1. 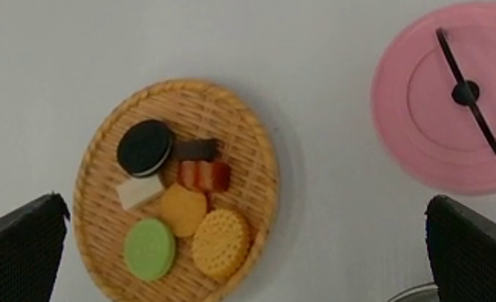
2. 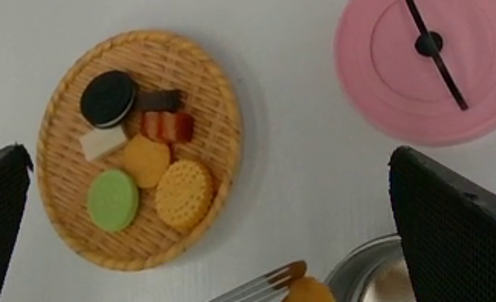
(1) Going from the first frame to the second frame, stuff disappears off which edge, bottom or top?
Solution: Top
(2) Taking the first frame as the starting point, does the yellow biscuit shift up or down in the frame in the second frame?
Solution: Up
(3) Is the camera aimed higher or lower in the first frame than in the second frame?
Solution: Higher
